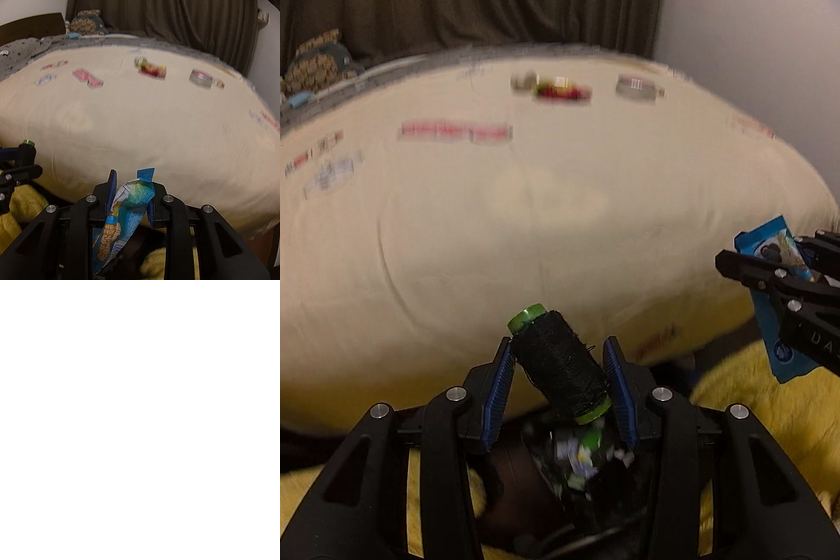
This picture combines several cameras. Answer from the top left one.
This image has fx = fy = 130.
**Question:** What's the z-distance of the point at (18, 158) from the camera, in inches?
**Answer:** 4 in

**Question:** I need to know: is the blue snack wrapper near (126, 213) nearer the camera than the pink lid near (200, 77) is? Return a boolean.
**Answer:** True

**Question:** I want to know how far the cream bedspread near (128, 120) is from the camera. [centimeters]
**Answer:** 19 cm

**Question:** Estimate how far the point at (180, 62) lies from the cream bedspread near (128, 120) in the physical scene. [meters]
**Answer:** 0.44 m

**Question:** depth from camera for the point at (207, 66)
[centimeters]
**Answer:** 51 cm

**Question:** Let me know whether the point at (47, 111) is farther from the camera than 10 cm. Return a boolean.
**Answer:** True

